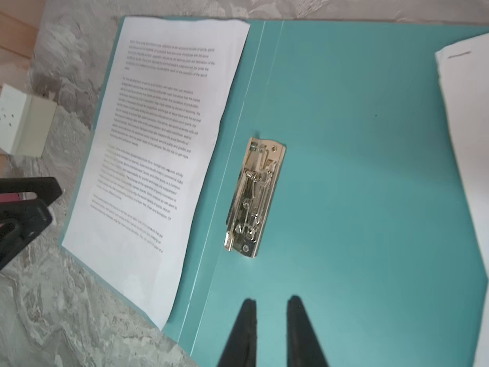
<question>Which way must the camera pan, left or right, for the teal folder to arrive at the middle of the frame?</question>
<answer>Right.</answer>
<question>To slide the teal folder toward the metal clip, which way should I push it, left or right, from the camera's view?</question>
<answer>Left.</answer>
<question>Discarding the one that sits higher in the picture, which of the metal clip or the teal folder is kept?</question>
<answer>The teal folder.</answer>
